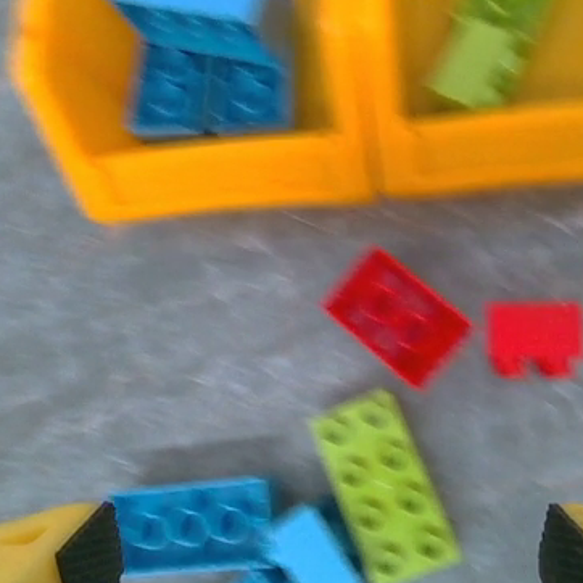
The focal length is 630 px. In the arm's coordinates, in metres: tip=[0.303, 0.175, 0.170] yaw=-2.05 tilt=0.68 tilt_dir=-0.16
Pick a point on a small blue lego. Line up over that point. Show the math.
Small blue lego: at (186, 527)
Spot straight below the gripper: (423, 465)
Offset right in the picture ≈ -0.090 m
Offset up in the picture ≈ -0.024 m
Picture right, in the arm's axes = (cos(yaw), sin(yaw)) = (cos(-2.05), sin(-2.05)) = (-0.461, -0.887)
Picture up, in the arm's axes = (-sin(yaw), cos(yaw)) = (0.887, -0.461)
Move = offset right * picture right + offset up * picture up = -0.090 * (-0.461, -0.887) + (-0.024) * (0.887, -0.461) = (0.020, 0.091) m
New position = tip + move = (0.303, 0.175) + (0.020, 0.091) = (0.323, 0.266) m
Distance to move = sqrt(0.020^2 + 0.091^2) = 0.093 m
Lined up to begin with (within 0.02 m)? 0.093 >= 0.02, so no
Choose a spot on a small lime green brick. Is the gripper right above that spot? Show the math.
Small lime green brick: at (401, 527)
Spot straight below the gripper: (423, 465)
Offset right in the picture ≈ -0.008 m
Offset up in the picture ≈ -0.021 m
Picture right, in the arm's axes = (cos(yaw), sin(yaw)) = (cos(-2.05), sin(-2.05)) = (-0.461, -0.887)
Picture up, in the arm's axes = (-sin(yaw), cos(yaw)) = (0.887, -0.461)
Move = offset right * picture right + offset up * picture up = -0.008 * (-0.461, -0.887) + (-0.021) * (0.887, -0.461) = (-0.015, 0.017) m
New position = tip + move = (0.303, 0.175) + (-0.015, 0.017) = (0.288, 0.192) m
Distance to move = sqrt((-0.015)^2 + 0.017^2) = 0.023 m
Lined up (within 0.02 m)? 0.023 >= 0.02, so no
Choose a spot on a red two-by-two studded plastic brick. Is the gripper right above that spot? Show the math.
Red two-by-two studded plastic brick: at (387, 308)
Spot straight below the gripper: (423, 465)
Offset right in the picture ≈ -0.012 m
Offset up in the picture ≈ 0.057 m
Picture right, in the arm's axes = (cos(yaw), sin(yaw)) = (cos(-2.05), sin(-2.05)) = (-0.461, -0.887)
Picture up, in the arm's axes = (-sin(yaw), cos(yaw)) = (0.887, -0.461)
Move = offset right * picture right + offset up * picture up = -0.012 * (-0.461, -0.887) + 0.057 * (0.887, -0.461) = (0.056, -0.016) m
New position = tip + move = (0.303, 0.175) + (0.056, -0.016) = (0.359, 0.159) m
Distance to move = sqrt(0.056^2 + (-0.016)^2) = 0.058 m
Lined up (within 0.02 m)? 0.058 >= 0.02, so no
